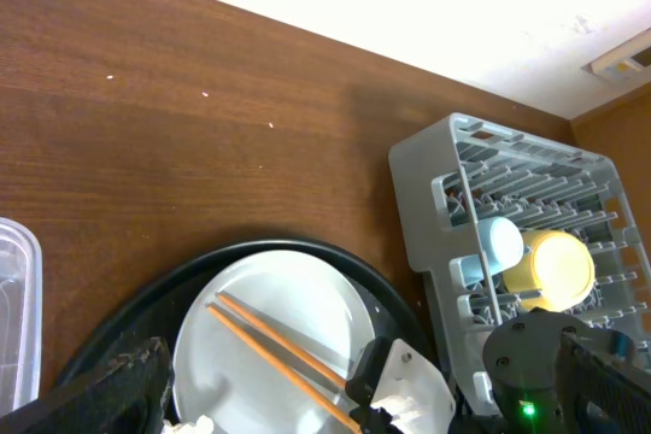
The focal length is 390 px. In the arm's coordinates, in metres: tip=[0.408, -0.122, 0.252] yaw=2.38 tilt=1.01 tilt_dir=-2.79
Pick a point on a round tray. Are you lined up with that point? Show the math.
Round tray: pixel (151, 315)
Spot straight below the gripper: (160, 372)
Error right in the picture ~ -0.014 m
Error up in the picture ~ 0.041 m
Picture right, in the arm's axes = (cos(yaw), sin(yaw)) = (cos(2.38), sin(2.38)) = (-0.724, 0.690)
Picture up, in the arm's axes = (-sin(yaw), cos(yaw)) = (-0.690, -0.724)
Move = error right * picture right + error up * picture up = -0.014 * (-0.724, 0.690) + 0.041 * (-0.690, -0.724) = (-0.018, -0.039) m
Goal = tip + move = (0.408, -0.122) + (-0.018, -0.039) = (0.390, -0.161) m
Length of the move = sqrt((-0.018)**2 + (-0.039)**2) = 0.043 m
Lined up (within 0.02 m)? 0.043 >= 0.02, so no
